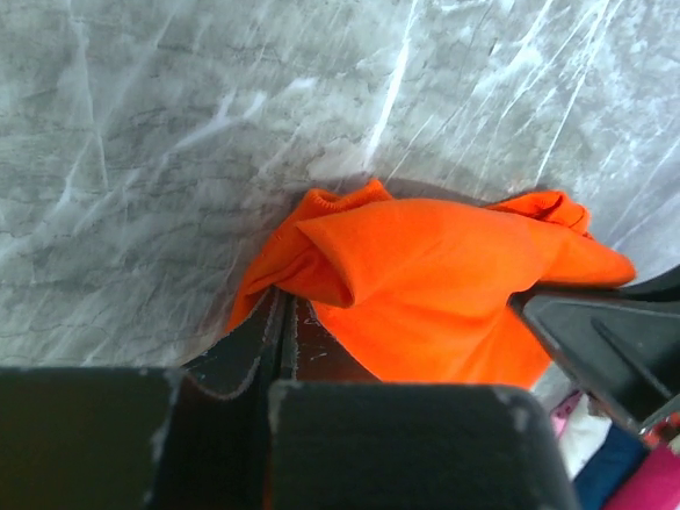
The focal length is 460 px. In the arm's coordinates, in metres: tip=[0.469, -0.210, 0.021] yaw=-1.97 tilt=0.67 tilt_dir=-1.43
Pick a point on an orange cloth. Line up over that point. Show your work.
Orange cloth: at (410, 279)
Spot straight below the gripper: (277, 281)
Offset right in the picture ≈ 0.038 m
Offset up in the picture ≈ -0.001 m
Picture right, in the arm's axes = (cos(yaw), sin(yaw)) = (cos(-1.97), sin(-1.97)) = (-0.389, -0.921)
Picture up, in the arm's axes = (-sin(yaw), cos(yaw)) = (0.921, -0.389)
Move = offset right * picture right + offset up * picture up = 0.038 * (-0.389, -0.921) + (-0.001) * (0.921, -0.389) = (-0.016, -0.035) m
New position = tip + move = (0.469, -0.210) + (-0.016, -0.035) = (0.453, -0.245) m
Length of the move = sqrt((-0.016)^2 + (-0.035)^2) = 0.038 m
Lined up to begin with (within 0.02 m)? 0.038 >= 0.02, so no
